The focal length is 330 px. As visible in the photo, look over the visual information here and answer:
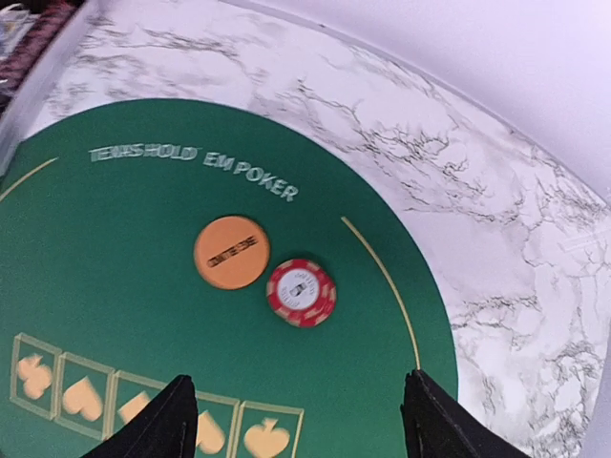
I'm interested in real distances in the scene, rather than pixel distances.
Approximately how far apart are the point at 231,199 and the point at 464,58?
264 millimetres

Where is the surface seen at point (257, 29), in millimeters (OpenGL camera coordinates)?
(-39, 190, -276)

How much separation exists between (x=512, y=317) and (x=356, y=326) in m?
0.16

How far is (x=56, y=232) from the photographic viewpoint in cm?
20.3

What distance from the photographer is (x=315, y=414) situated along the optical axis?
0.671ft

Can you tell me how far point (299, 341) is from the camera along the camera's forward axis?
0.21 m

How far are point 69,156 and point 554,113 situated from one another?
474mm

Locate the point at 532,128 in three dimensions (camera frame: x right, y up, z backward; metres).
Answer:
(0.276, 0.115, -0.307)

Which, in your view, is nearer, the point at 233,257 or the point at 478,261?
the point at 233,257

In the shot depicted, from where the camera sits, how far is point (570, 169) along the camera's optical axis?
31.8cm

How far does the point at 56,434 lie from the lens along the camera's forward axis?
0.546 feet

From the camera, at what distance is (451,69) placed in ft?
0.96

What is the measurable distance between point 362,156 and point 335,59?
4.06 inches

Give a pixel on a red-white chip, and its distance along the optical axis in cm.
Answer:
(301,292), 21.4 cm

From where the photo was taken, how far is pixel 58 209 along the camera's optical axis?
0.678ft

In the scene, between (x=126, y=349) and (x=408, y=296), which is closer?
(x=126, y=349)

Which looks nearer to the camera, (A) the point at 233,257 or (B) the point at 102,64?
(A) the point at 233,257

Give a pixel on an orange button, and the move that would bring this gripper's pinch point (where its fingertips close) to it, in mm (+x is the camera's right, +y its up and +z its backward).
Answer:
(231, 252), offset (-46, 34, -126)

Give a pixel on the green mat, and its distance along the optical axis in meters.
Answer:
[115,286], 0.203 meters

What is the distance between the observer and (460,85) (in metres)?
0.30
